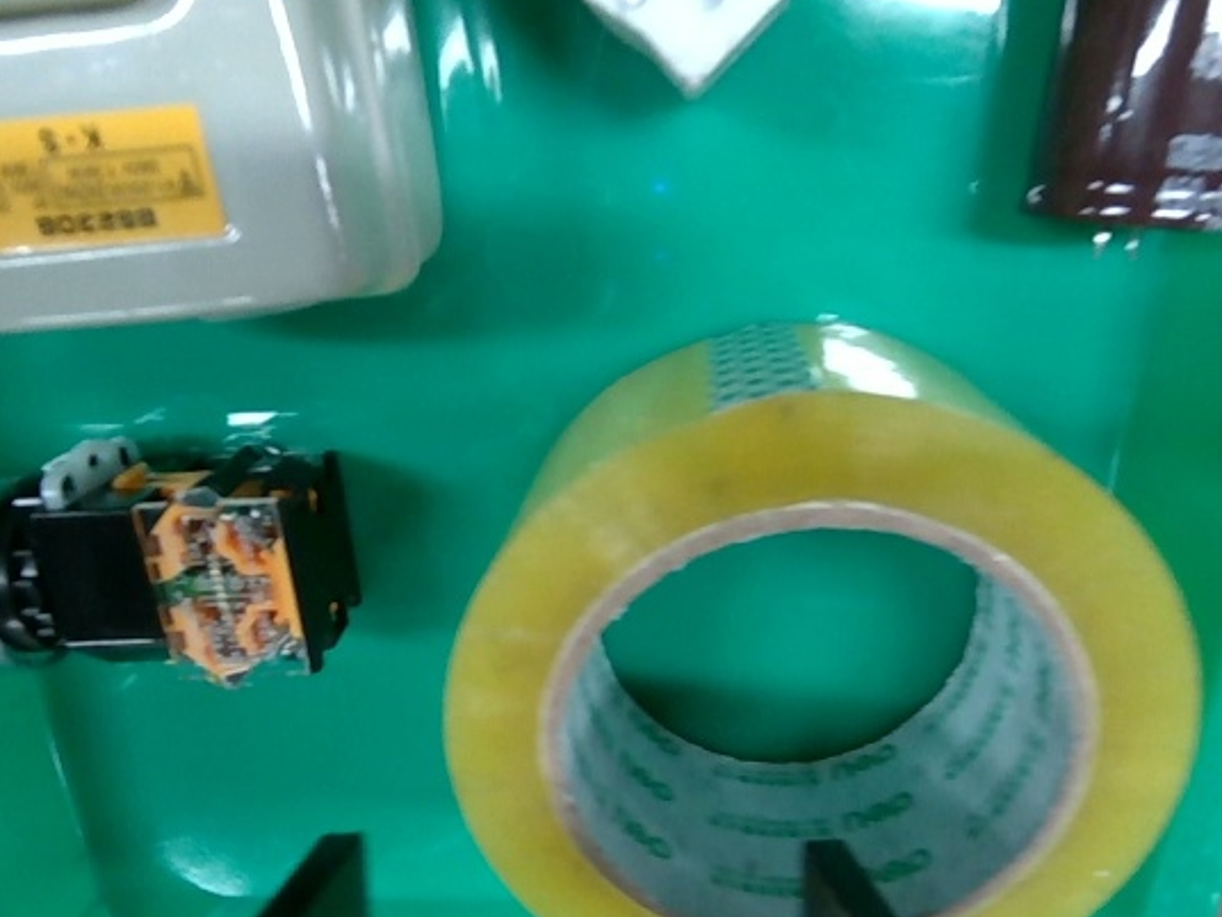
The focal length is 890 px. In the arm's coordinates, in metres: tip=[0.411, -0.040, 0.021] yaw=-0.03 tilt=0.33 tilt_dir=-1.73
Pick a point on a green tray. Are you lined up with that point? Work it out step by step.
Green tray: pixel (106, 813)
Where the gripper would land: (587, 859)
Offset right in the image ≈ -0.115 m
Offset up in the image ≈ -0.015 m, after correcting for the viewing angle (in raw pixels, the point is above the landing spot)
Image right, in the arm's axes = (cos(yaw), sin(yaw)) = (cos(-0.03), sin(-0.03)) = (1.000, -0.030)
Image up, in the arm's axes = (-sin(yaw), cos(yaw)) = (0.030, 1.000)
Move = offset right · image right + offset up · image up = -0.115 · (1.000, -0.030) + (-0.015) · (0.030, 1.000) = (-0.115, -0.012) m
Goal = tip + move = (0.411, -0.040) + (-0.115, -0.012) = (0.296, -0.052) m
Distance to move = √((-0.115)² + (-0.012)²) = 0.116 m
Lined up (within 0.02 m)? 0.116 ≥ 0.02, so no
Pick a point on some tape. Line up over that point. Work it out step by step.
Tape: pixel (1017, 799)
Where the gripper would land: (587, 859)
Offset right in the image ≈ 0.077 m
Offset up in the image ≈ 0.016 m
Image right, in the arm's axes = (cos(yaw), sin(yaw)) = (cos(-0.03), sin(-0.03)) = (1.000, -0.030)
Image up, in the arm's axes = (-sin(yaw), cos(yaw)) = (0.030, 1.000)
Move = offset right · image right + offset up · image up = 0.077 · (1.000, -0.030) + 0.016 · (0.030, 1.000) = (0.077, 0.014) m
Goal = tip + move = (0.411, -0.040) + (0.077, 0.014) = (0.488, -0.026) m
Distance to move = √(0.077² + 0.014²) = 0.078 m
Lined up already (within 0.02 m)? 0.078 ≥ 0.02, so no
